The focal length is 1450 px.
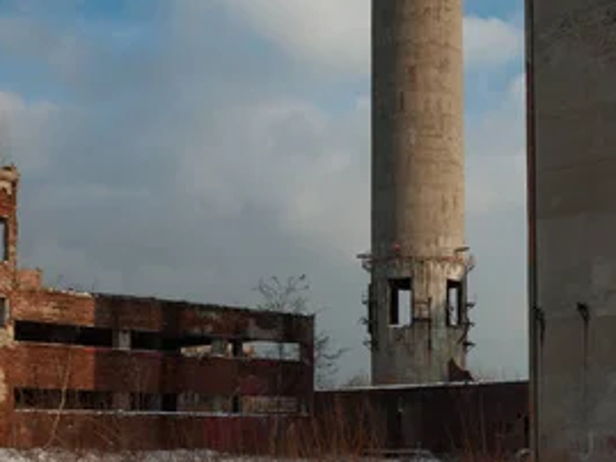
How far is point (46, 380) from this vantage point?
36.7 m

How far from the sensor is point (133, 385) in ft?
127

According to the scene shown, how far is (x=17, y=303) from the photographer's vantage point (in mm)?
36693

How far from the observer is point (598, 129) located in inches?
1204

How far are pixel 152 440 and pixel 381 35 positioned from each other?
19270 mm

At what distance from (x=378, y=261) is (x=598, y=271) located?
2231 cm

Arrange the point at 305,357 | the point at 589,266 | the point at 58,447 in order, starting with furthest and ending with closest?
the point at 305,357 > the point at 58,447 > the point at 589,266

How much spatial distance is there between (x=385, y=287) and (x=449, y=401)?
8.11 m

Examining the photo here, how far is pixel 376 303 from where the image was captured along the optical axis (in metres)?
52.4

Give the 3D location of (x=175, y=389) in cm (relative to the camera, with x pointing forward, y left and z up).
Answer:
(3975, 358, -431)

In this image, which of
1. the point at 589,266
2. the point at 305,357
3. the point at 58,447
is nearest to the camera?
the point at 589,266

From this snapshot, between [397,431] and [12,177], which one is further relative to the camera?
[397,431]

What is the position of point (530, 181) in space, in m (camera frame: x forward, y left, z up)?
(31.86, -4.92, 1.10)

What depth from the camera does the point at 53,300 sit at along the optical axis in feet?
123

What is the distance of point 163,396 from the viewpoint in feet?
132

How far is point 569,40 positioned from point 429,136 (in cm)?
1945

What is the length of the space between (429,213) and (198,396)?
13786mm

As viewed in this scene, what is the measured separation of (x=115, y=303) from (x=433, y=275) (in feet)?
50.6

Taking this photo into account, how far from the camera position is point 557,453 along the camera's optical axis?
30.1 m

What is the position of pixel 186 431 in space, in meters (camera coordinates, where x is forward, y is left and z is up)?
(39.50, 3.25, -5.40)

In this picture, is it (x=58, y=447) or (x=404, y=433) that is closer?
(x=58, y=447)

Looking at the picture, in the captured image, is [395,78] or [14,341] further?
[395,78]

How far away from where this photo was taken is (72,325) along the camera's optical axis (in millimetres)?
38503
